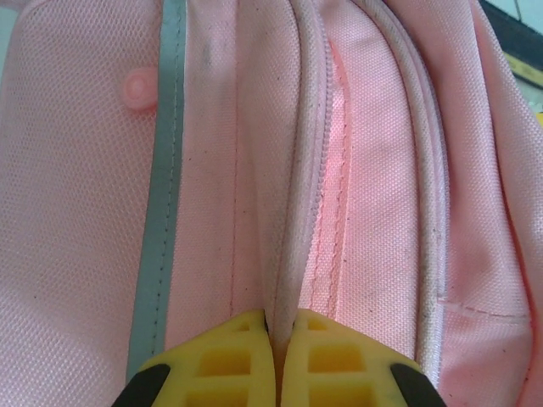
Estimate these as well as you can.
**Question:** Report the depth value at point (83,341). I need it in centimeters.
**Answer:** 9.7 cm

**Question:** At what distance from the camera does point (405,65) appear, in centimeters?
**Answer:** 10.9 cm

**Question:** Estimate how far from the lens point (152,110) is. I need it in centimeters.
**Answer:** 10.4 cm

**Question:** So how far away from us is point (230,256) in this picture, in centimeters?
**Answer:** 9.8 cm

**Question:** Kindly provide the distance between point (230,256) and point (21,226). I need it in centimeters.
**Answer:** 6.4 cm

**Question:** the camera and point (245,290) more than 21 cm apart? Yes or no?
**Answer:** No

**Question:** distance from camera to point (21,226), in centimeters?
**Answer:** 10.0 cm

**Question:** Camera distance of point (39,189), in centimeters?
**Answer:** 10.2 cm

